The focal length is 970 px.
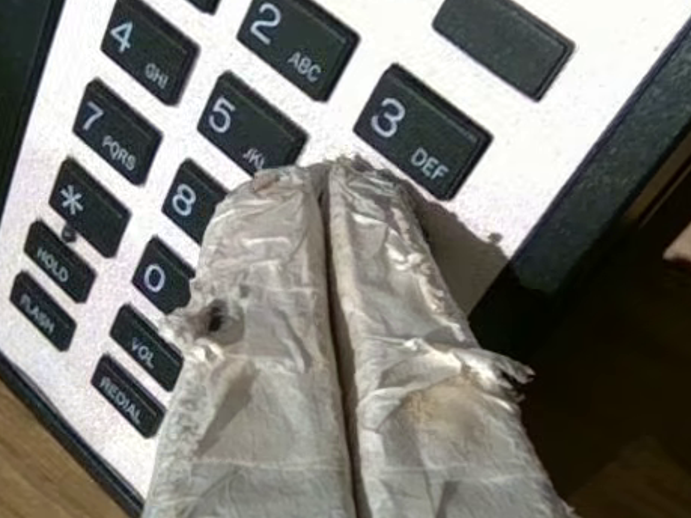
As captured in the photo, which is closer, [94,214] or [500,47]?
[500,47]

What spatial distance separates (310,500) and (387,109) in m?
0.058

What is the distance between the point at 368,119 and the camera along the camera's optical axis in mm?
124

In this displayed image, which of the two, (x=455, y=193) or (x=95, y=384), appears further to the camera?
(x=95, y=384)

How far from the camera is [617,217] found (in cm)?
11.3

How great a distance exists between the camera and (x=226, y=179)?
138mm

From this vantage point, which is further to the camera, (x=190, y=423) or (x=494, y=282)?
(x=494, y=282)

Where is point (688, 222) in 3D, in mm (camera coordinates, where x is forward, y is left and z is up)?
(144, -48, 5)

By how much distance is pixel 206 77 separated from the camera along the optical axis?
13.5cm

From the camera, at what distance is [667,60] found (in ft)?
0.346

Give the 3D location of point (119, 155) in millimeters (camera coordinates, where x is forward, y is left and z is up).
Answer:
(146, 35, 16)

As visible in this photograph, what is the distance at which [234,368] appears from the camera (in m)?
0.092

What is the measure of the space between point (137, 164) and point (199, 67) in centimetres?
2.0

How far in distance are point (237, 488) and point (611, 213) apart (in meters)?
0.056

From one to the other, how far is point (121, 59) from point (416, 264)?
0.063m

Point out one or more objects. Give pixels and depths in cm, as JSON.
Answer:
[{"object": "keypad", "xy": [231, 103], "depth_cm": 13.4}]

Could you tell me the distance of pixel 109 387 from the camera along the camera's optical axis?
16.1cm

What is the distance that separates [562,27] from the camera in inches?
4.33
